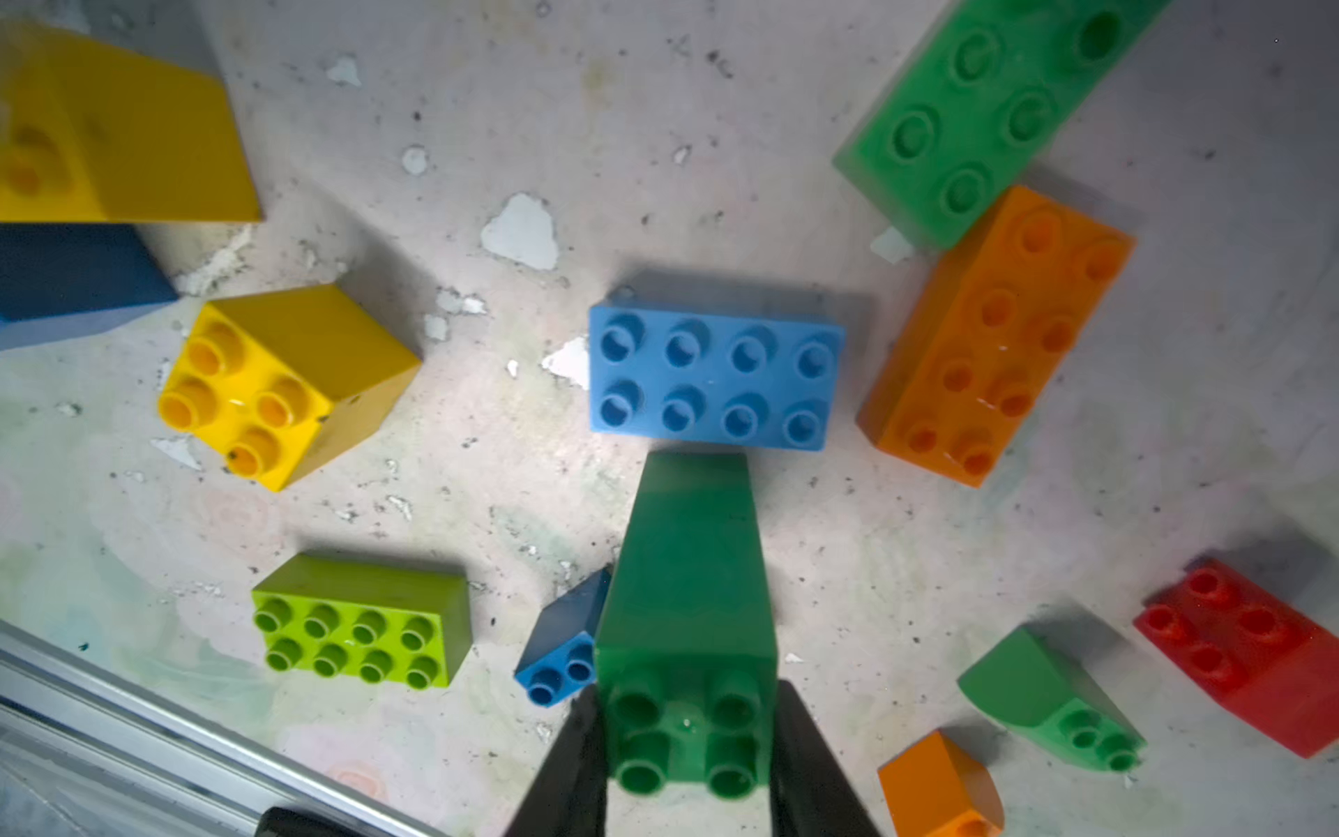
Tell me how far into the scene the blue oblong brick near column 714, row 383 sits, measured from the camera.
about 12.2 cm
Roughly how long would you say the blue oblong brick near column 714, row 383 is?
about 6.4 cm
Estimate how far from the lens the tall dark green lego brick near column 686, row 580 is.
about 9.5 cm
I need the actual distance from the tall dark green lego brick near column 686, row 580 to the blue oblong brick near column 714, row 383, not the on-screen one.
about 4.9 cm
